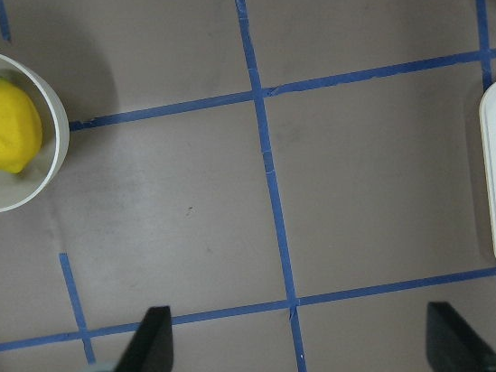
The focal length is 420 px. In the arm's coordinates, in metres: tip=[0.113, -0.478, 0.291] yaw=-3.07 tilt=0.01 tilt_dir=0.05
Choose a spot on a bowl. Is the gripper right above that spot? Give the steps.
Bowl: at (2, 191)
Where the gripper would land: (280, 185)
Offset right in the picture ~ -0.280 m
Offset up in the picture ~ 0.006 m
Picture right, in the arm's axes = (cos(yaw), sin(yaw)) = (cos(-3.07), sin(-3.07)) = (-0.997, -0.072)
Picture up, in the arm's axes = (-sin(yaw), cos(yaw)) = (0.072, -0.997)
Move = offset right * picture right + offset up * picture up = -0.280 * (-0.997, -0.072) + 0.006 * (0.072, -0.997) = (0.280, 0.014) m
Target = tip + move = (0.113, -0.478) + (0.280, 0.014) = (0.393, -0.464) m
Distance to move = sqrt(0.280**2 + 0.014**2) = 0.280 m
Lined up (within 0.02 m)? 0.280 >= 0.02, so no
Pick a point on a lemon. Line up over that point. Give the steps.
Lemon: at (7, 122)
Where the gripper would land: (280, 185)
Offset right in the picture ~ -0.255 m
Offset up in the picture ~ 0.075 m
Picture right, in the arm's axes = (cos(yaw), sin(yaw)) = (cos(-3.07), sin(-3.07)) = (-0.997, -0.072)
Picture up, in the arm's axes = (-sin(yaw), cos(yaw)) = (0.072, -0.997)
Move = offset right * picture right + offset up * picture up = -0.255 * (-0.997, -0.072) + 0.075 * (0.072, -0.997) = (0.260, -0.056) m
Target = tip + move = (0.113, -0.478) + (0.260, -0.056) = (0.373, -0.534) m
Distance to move = sqrt(0.260**2 + (-0.056)**2) = 0.266 m
Lined up to begin with (within 0.02 m)? 0.266 >= 0.02, so no
